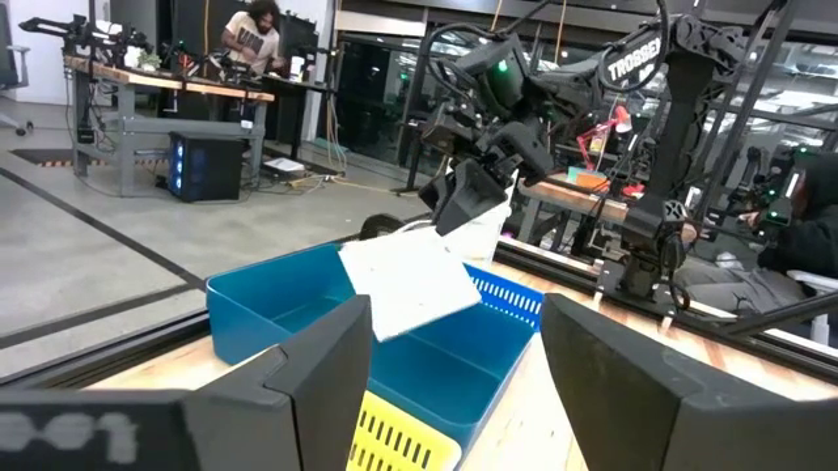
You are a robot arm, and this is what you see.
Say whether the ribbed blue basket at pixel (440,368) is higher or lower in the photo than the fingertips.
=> Lower.
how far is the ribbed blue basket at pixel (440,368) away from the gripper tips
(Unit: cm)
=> 34.6 cm.
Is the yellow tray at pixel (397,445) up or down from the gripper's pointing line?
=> Down.
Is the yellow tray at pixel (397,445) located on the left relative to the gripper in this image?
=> Yes.
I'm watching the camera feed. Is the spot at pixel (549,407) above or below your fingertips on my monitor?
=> Below.
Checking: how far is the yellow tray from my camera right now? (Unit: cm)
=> 27.1 cm.
